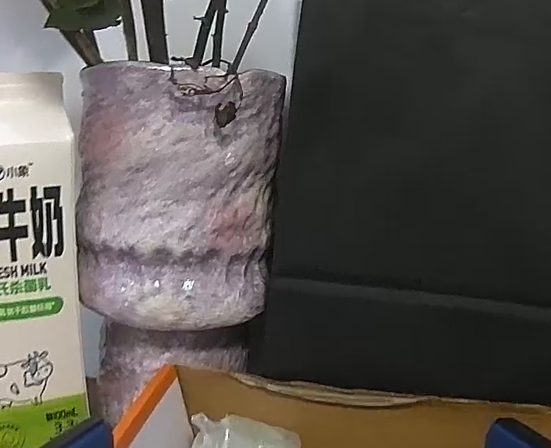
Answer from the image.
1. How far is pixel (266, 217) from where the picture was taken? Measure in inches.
13.3in
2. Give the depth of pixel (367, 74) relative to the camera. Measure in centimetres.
30.7cm
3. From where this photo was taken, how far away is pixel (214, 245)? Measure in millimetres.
320mm
